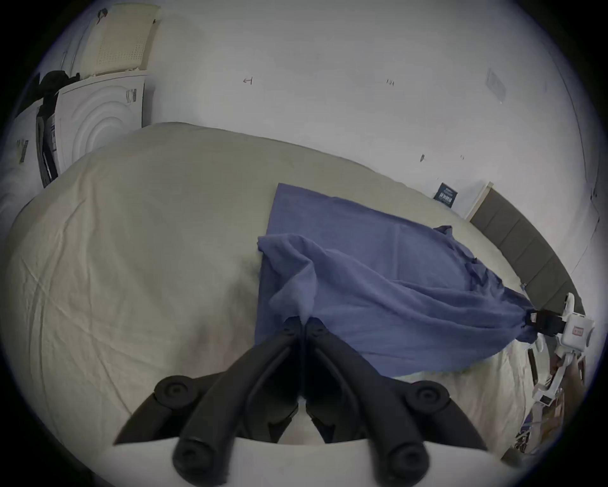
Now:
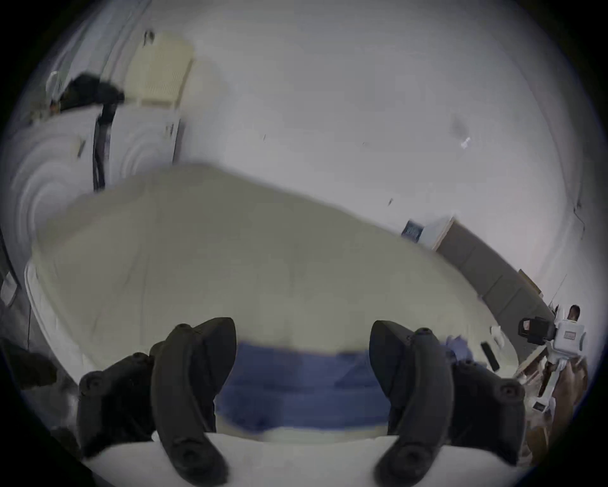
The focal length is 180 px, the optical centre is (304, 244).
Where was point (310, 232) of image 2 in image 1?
[326, 198]
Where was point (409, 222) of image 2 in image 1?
[443, 185]
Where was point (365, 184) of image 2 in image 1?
[390, 134]
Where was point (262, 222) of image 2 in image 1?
[239, 187]
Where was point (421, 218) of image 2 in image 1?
[454, 182]
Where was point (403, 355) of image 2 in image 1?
on the gripper
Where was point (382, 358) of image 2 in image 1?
on the gripper
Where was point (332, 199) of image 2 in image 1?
[348, 153]
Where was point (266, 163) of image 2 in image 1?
[256, 112]
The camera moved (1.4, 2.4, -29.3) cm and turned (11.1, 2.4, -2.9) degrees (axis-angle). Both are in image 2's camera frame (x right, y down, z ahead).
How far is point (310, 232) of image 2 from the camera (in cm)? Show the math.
Same point in image 1: (326, 198)
Lens distortion: small
Without the rotation = (326, 198) rotated by (-11.1, -2.4, 2.9) degrees = (319, 235)
Disparity in x = 319 - 310 = 9 px, too small to triangulate
Depth ≈ 70.2 cm
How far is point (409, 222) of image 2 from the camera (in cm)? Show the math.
Same point in image 1: (443, 185)
Lens distortion: too large to triangulate
Depth ≈ 125.7 cm
